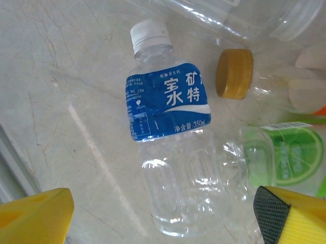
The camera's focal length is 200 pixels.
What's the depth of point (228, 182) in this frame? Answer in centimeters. 20.1 cm
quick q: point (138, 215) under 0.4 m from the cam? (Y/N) Y
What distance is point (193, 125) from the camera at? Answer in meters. 0.137 m
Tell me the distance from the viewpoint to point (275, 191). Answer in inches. 3.2 in
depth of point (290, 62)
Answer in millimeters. 187 mm
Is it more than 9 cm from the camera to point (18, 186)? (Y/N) Y
